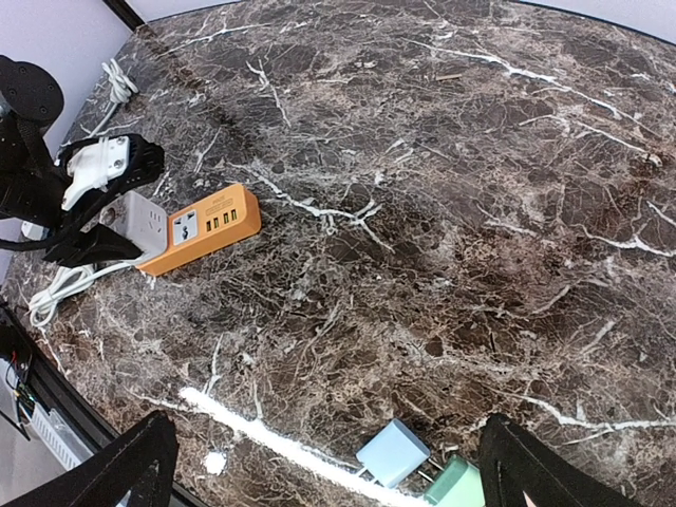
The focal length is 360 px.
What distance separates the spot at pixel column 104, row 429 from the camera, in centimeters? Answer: 36.7
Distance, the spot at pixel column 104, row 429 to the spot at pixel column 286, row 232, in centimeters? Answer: 34.9
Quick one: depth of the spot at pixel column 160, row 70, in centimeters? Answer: 55.8
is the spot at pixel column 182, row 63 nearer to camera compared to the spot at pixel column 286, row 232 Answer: Nope.
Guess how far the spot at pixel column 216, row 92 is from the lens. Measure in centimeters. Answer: 47.4
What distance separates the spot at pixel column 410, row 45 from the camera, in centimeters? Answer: 39.2
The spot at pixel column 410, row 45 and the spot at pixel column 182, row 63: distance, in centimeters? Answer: 39.3
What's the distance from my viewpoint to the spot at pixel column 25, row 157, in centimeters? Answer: 19.8
